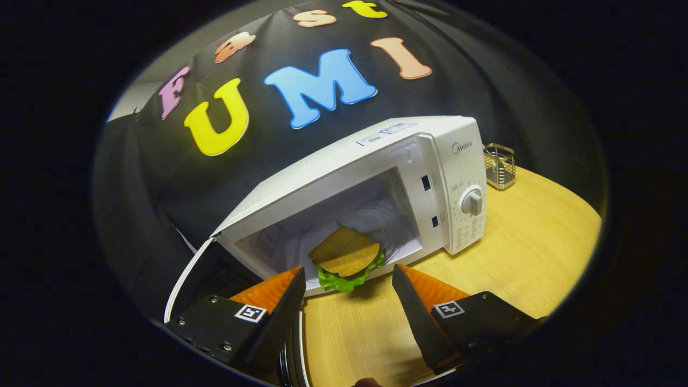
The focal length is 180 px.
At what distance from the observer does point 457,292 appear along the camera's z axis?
85 mm

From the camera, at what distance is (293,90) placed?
0.49m

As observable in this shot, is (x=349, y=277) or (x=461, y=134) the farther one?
(x=349, y=277)

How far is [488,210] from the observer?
0.32 m

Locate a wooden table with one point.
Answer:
[537, 252]

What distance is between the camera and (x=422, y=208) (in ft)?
0.73

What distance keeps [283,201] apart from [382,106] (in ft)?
1.85

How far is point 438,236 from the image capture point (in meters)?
0.26

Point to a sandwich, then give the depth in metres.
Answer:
(344, 257), 0.263 metres

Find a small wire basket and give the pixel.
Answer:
(499, 165)

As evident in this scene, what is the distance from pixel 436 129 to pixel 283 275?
22.3 cm

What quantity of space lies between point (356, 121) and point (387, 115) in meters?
0.12

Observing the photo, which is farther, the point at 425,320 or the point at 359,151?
the point at 359,151

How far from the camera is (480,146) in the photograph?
0.523 ft

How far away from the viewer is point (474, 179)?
7.11 inches

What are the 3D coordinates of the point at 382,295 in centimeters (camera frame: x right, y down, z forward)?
(5.8, 18.5, 25.4)

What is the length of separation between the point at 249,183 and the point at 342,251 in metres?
0.53

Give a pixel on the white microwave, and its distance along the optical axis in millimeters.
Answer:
(376,161), 182 millimeters

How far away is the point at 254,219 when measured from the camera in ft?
0.64

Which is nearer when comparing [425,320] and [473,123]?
[425,320]

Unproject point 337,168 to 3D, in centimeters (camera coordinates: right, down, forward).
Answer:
(-1.2, -3.8, 17.9)
